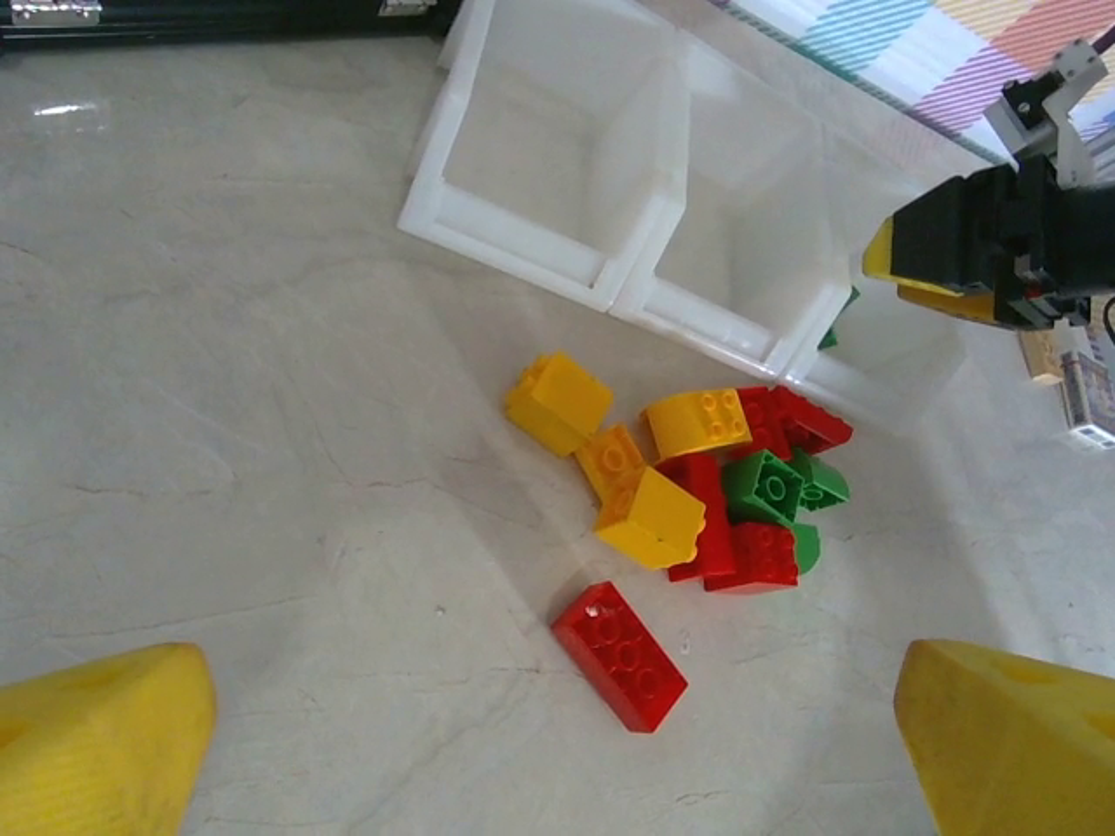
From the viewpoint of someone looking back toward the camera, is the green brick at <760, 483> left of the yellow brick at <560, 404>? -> yes
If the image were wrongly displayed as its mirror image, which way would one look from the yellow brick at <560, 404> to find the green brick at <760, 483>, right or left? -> left
